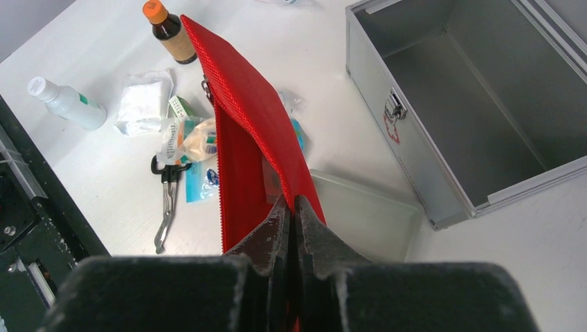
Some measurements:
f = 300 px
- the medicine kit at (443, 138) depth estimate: 379 millimetres.
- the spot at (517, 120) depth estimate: 364 millimetres.
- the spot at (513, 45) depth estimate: 326 millimetres.
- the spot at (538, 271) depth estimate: 322 millimetres.
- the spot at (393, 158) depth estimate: 385 millimetres.
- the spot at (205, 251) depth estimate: 387 millimetres.
